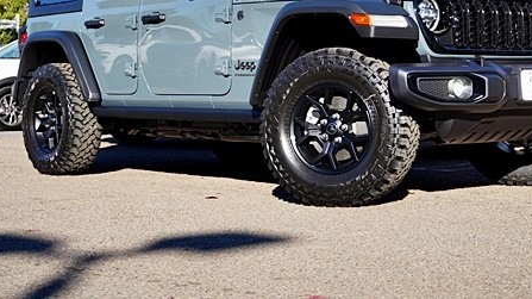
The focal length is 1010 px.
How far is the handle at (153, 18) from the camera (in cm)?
666.9
